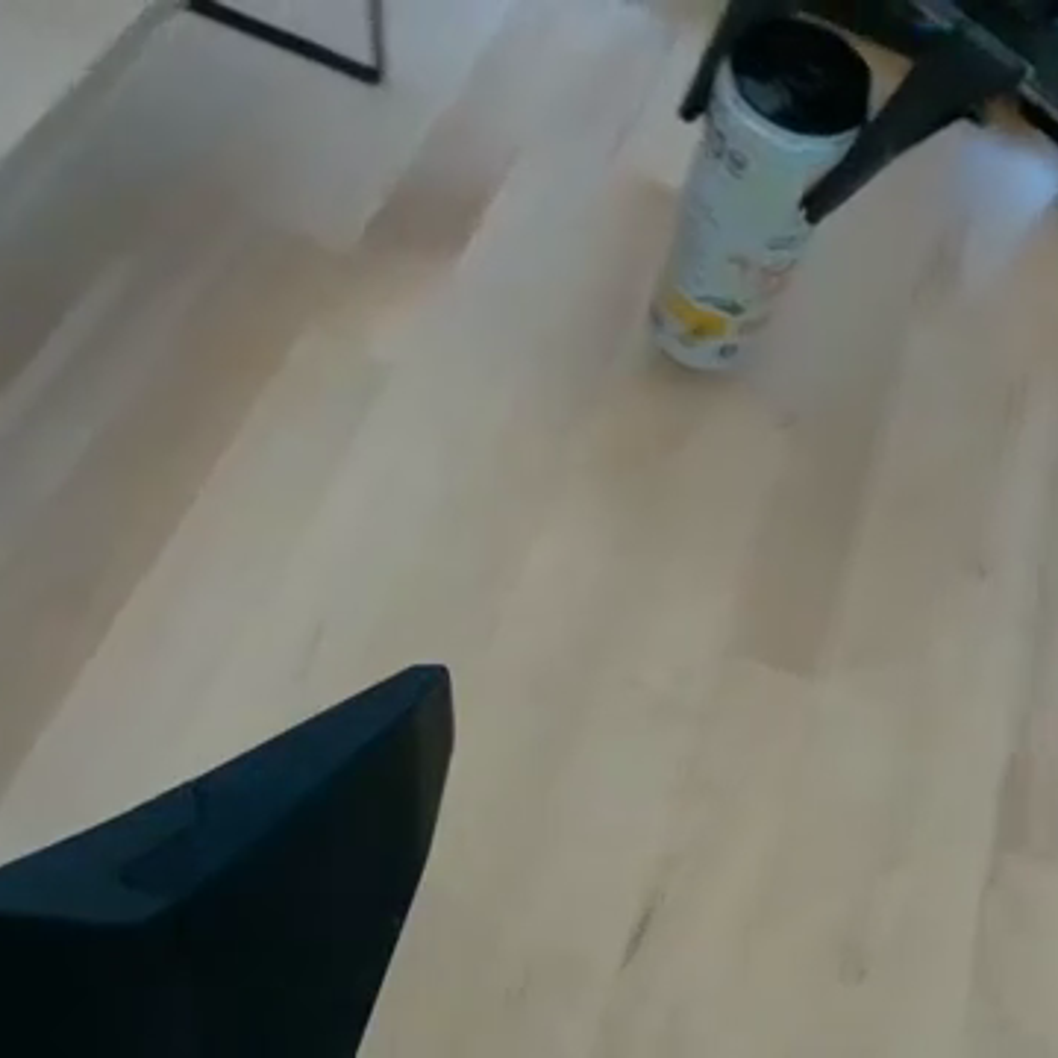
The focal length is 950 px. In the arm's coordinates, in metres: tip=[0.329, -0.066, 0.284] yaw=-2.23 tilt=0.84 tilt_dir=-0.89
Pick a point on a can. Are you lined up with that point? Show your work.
Can: pixel (789, 107)
Spot straight below the gripper: (516, 918)
Gap right in the image ~ 0.061 m
Gap up in the image ~ 0.254 m
Image right, in the arm's axes = (cos(yaw), sin(yaw)) = (cos(-2.23), sin(-2.23)) = (-0.612, -0.790)
Image up, in the arm's axes = (-sin(yaw), cos(yaw)) = (0.790, -0.612)
Move = gap right * image right + gap up * image up = 0.061 * (-0.612, -0.790) + 0.254 * (0.790, -0.612) = (0.163, -0.204) m
Target = tip + move = (0.329, -0.066) + (0.163, -0.204) = (0.492, -0.270) m
Length of the move = sqrt(0.163**2 + (-0.204)**2) = 0.261 m
Lined up (within 0.02 m)? 0.261 >= 0.02, so no
